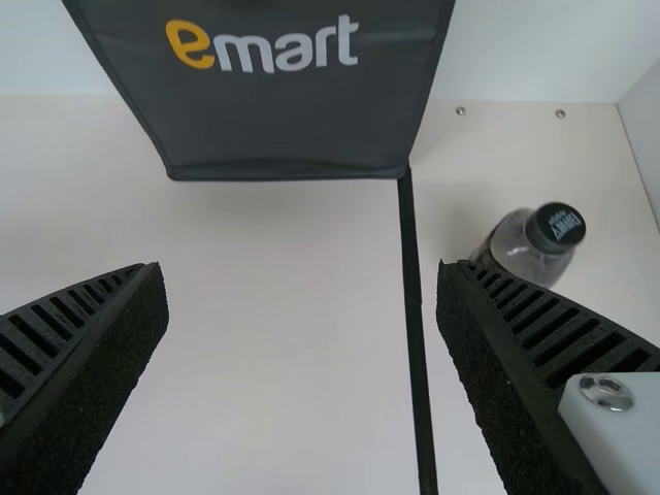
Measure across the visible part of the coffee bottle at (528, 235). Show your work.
Physical size ≈ 6.1 cm
Opposite edges: (498, 224), (573, 252)
Size in the image = √((573 - 498)² + (252 - 224)²) = 80 px
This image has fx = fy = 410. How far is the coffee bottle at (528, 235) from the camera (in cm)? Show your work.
Depth = focal length × physical size / size in the image = 410 × 6.1 / 80 = 31.3 cm
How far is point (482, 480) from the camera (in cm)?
38.0
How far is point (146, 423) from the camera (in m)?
0.394
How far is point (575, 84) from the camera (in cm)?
53.8
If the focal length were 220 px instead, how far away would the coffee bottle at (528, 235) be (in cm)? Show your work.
Depth = focal length × physical size / size in the image = 220 × 6.1 / 80 = 16.8 cm
